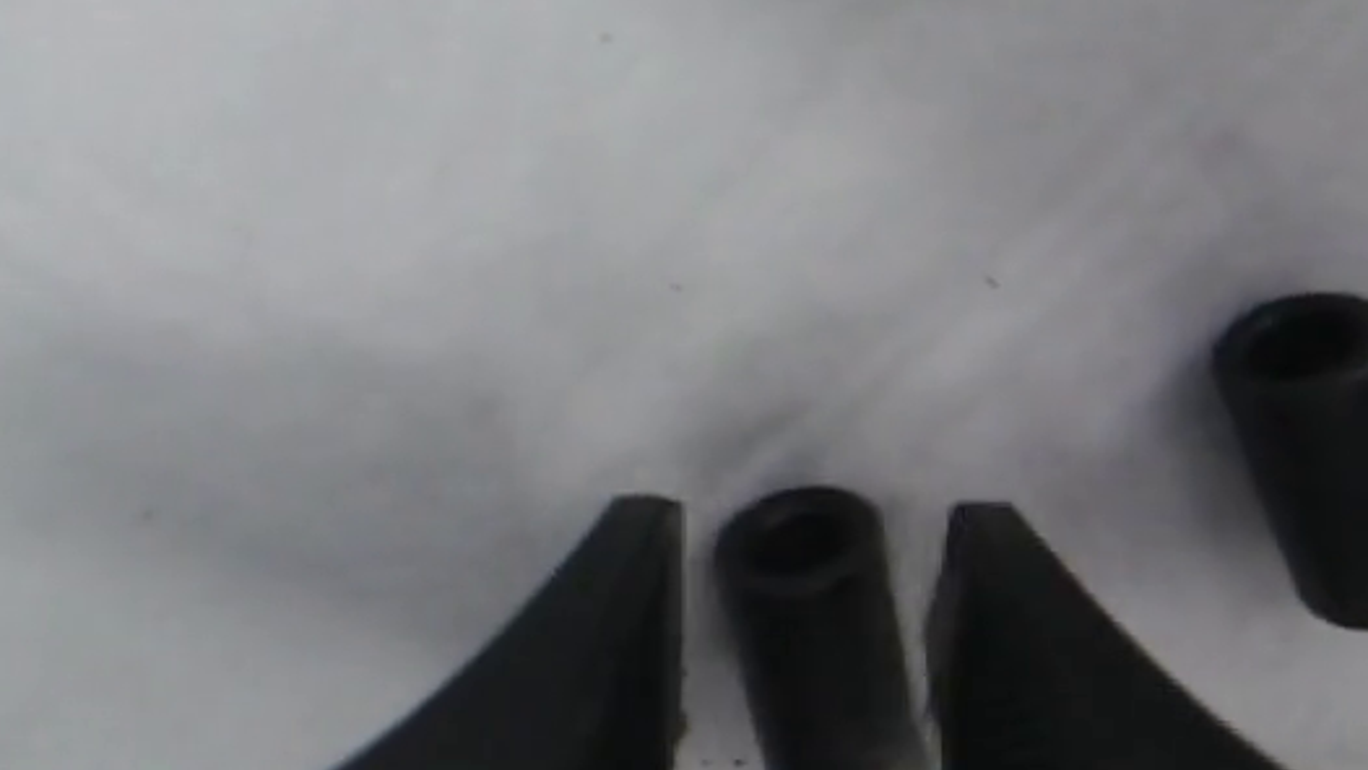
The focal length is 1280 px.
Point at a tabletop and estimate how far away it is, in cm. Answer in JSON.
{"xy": [490, 66], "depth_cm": 12.2}
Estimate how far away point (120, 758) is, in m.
0.14
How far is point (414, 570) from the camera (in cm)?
14.0
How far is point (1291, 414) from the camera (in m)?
0.13
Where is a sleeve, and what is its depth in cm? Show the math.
Location: (820, 677)
Endpoints: (741, 680), (902, 649)
Size in pixels = √((902 − 741)² + (680 − 649)²) = 164 px
True size ≈ 1.7 cm
Depth = focal length × true size ÷ size in pixels = 1280 × 1.7 ÷ 164 = 13.3 cm
